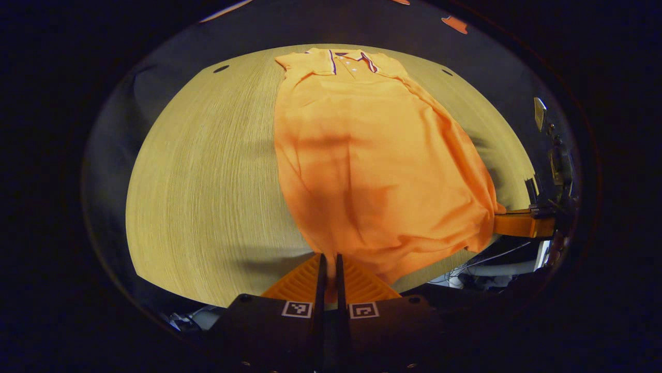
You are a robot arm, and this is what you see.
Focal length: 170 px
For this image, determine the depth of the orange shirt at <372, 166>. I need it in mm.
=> 173 millimeters.
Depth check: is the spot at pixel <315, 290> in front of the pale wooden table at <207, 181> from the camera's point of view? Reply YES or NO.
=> YES.
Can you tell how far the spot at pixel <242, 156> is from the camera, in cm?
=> 17.8 centimeters.
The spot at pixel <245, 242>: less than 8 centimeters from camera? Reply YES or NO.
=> NO.
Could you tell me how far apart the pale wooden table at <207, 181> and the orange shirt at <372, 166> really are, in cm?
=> 20.1 centimeters.
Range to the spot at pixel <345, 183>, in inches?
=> 6.5 inches.
